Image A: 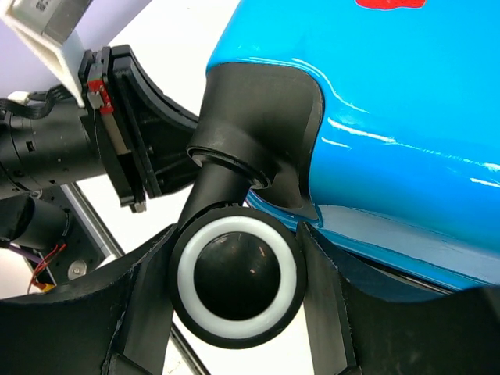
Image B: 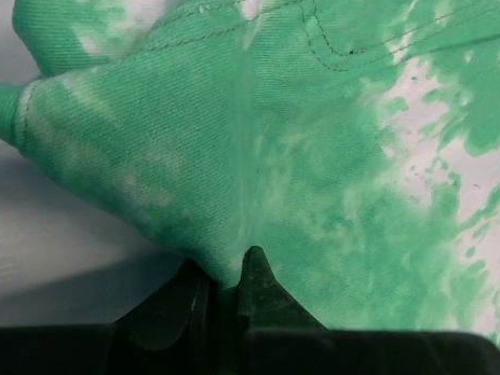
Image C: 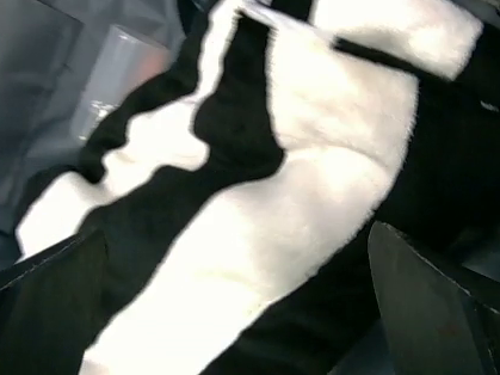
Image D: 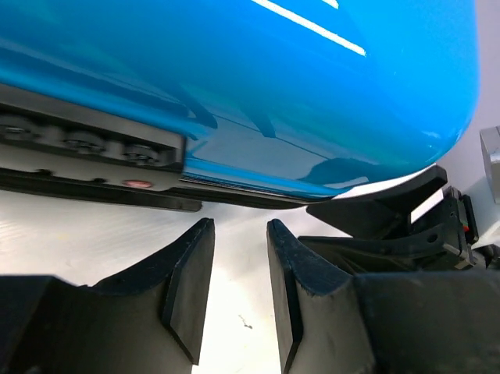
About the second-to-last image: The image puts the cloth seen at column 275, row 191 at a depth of 0.20m.
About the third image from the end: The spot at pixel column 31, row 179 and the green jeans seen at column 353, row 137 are 0.11m apart.
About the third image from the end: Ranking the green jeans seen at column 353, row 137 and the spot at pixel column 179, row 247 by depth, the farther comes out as the green jeans seen at column 353, row 137.
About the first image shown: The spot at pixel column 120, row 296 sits 0.08m from the camera.
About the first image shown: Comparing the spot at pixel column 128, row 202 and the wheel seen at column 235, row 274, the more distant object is the spot at pixel column 128, row 202.
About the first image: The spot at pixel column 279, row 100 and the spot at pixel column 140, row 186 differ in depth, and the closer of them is the spot at pixel column 279, row 100.
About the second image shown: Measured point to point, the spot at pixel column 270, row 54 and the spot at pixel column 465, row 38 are 0.09m apart.
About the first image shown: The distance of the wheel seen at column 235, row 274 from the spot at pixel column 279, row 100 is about 0.07m.
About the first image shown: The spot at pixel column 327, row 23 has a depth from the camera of 0.14m.
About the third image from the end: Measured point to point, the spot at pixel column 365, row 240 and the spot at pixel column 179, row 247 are 0.08m apart.
